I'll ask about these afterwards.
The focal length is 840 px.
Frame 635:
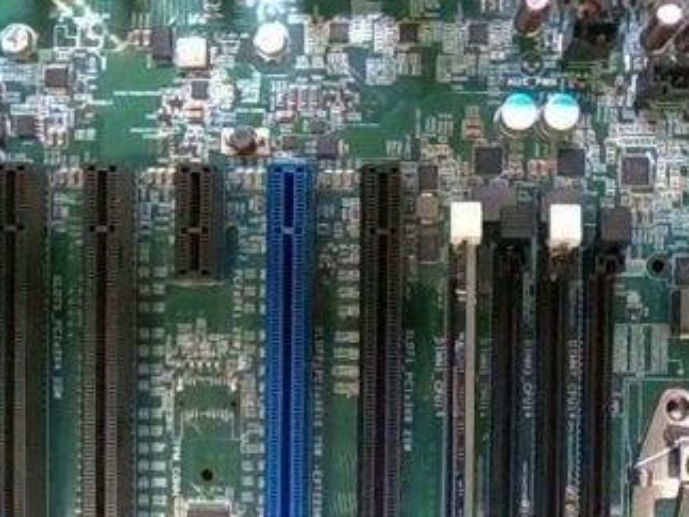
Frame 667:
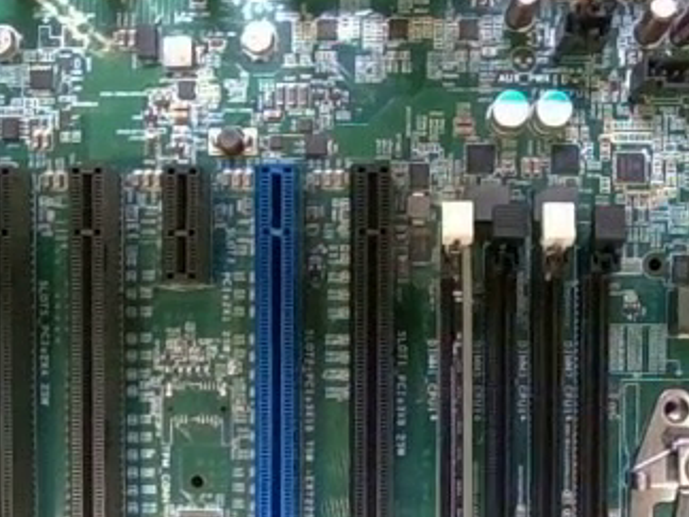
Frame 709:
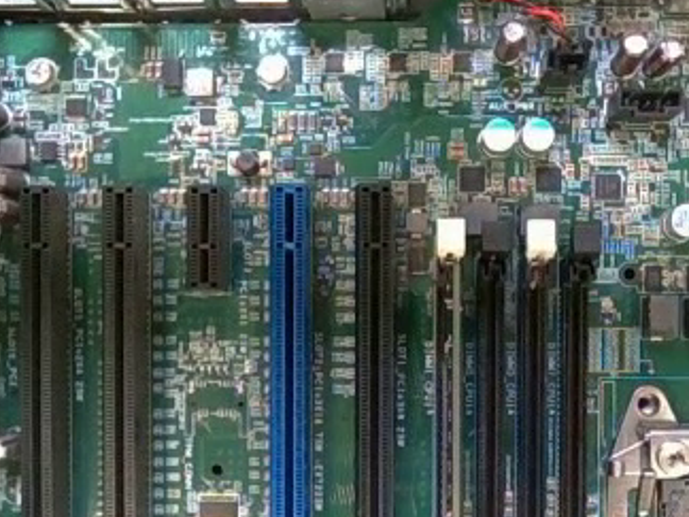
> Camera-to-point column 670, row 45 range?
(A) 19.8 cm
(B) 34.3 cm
A
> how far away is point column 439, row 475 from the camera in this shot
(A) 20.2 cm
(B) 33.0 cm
A
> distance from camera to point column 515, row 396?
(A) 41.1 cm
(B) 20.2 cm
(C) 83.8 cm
B
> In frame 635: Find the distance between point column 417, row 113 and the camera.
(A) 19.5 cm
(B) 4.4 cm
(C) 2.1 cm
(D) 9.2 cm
A
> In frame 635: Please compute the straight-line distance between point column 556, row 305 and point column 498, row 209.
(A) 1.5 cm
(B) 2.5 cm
B
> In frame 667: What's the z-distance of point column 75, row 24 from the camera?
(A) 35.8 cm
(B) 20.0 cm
B
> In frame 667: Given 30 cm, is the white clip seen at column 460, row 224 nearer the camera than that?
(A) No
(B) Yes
B
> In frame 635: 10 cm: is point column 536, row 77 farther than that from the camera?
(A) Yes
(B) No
A
